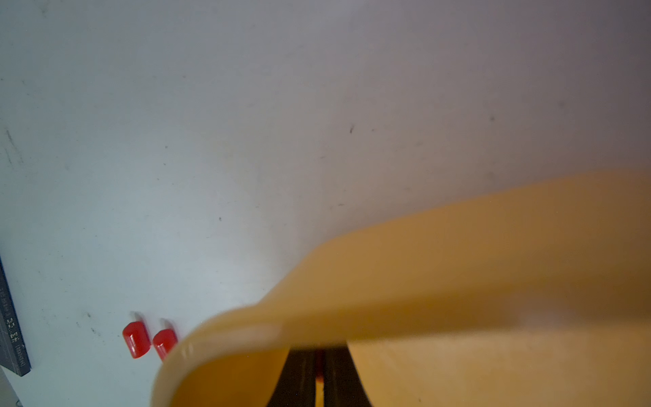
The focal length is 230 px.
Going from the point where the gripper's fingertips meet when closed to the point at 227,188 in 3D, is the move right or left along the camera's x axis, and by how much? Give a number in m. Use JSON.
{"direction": "left", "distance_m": 0.046}

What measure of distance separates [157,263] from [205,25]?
0.128 metres

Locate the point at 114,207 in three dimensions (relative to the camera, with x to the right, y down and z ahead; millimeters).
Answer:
(-130, 4, 143)

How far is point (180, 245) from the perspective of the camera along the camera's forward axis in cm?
13.1

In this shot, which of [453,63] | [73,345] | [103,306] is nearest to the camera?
[453,63]

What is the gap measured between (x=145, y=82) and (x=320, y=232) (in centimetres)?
10.8

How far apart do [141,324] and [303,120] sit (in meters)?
0.187

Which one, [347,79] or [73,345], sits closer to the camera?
[347,79]

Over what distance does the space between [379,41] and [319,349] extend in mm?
96

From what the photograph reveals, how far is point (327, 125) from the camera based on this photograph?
0.285ft

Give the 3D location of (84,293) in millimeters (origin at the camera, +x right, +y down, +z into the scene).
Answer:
(-195, 71, 186)

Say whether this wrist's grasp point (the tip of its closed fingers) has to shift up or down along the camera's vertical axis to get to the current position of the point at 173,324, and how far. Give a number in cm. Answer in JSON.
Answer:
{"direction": "down", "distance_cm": 2.8}

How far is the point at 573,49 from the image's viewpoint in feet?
0.199

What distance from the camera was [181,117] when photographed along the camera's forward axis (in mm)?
108

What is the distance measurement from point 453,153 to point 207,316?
154 millimetres

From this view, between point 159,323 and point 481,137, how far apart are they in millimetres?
213

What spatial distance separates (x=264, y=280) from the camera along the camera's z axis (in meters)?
0.117

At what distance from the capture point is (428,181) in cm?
8.0

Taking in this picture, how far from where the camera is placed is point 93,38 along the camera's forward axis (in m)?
0.114

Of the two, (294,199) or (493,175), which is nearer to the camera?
(493,175)

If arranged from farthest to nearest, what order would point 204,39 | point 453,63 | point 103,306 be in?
point 103,306
point 204,39
point 453,63

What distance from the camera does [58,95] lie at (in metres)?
0.134

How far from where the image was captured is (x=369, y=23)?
0.074 meters

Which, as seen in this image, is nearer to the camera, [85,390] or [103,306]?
[103,306]

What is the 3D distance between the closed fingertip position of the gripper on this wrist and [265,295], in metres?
0.037

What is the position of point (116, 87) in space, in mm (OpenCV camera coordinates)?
(-105, -55, 117)

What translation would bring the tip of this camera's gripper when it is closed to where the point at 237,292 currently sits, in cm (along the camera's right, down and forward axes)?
(-4.7, -0.3, 3.1)
